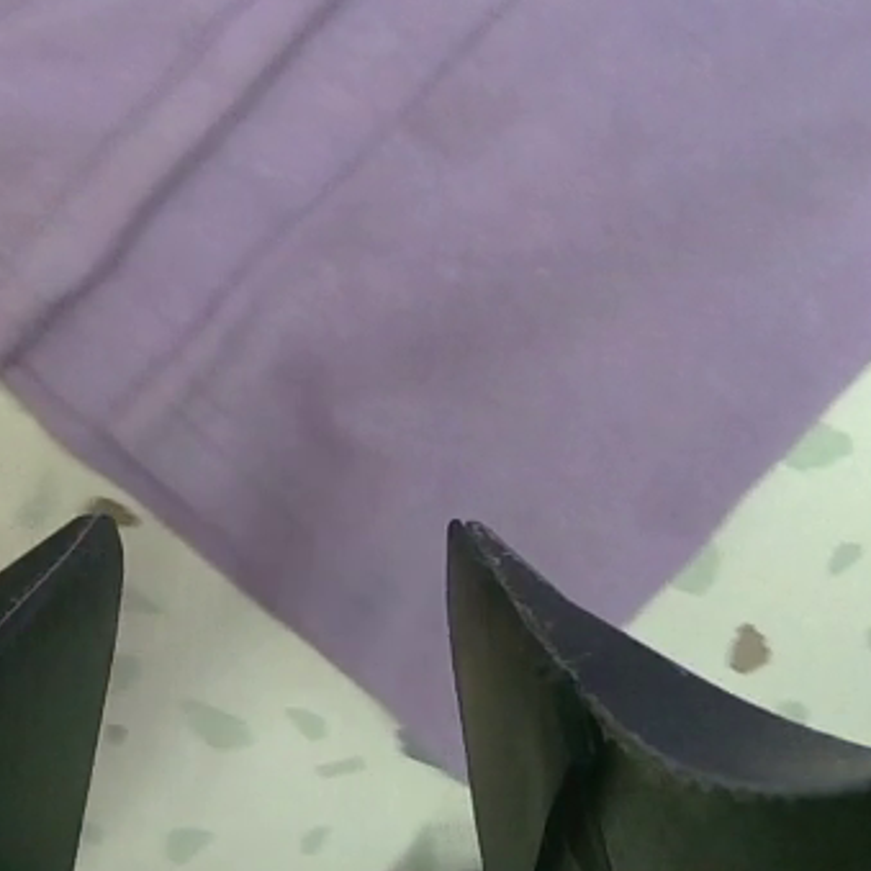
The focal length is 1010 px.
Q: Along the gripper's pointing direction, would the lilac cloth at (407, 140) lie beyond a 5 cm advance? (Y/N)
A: Y
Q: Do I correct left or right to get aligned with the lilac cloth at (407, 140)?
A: Right
